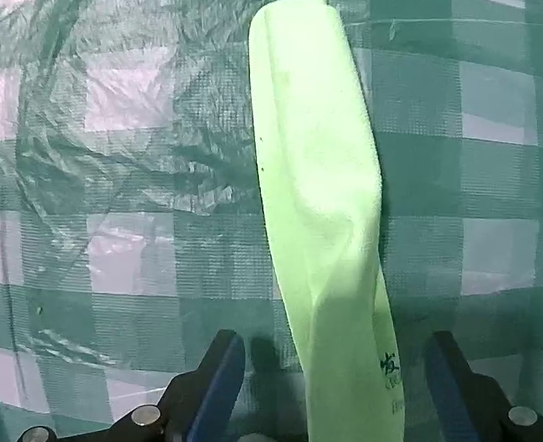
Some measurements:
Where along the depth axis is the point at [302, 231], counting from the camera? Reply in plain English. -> The z-distance from the camera to the point at [302, 231] is 12.5 cm.
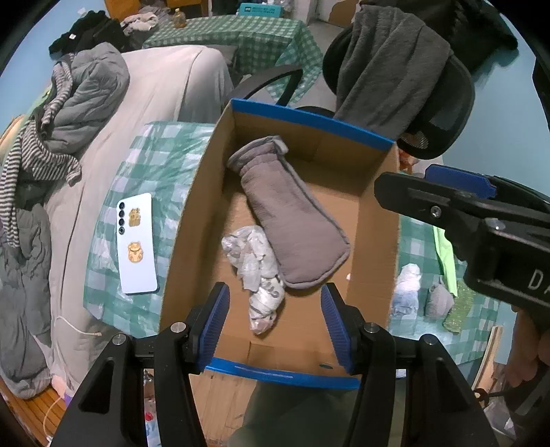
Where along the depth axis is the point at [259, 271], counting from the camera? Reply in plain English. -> The z-distance from the camera to the point at [259, 271] is 25.6 cm.
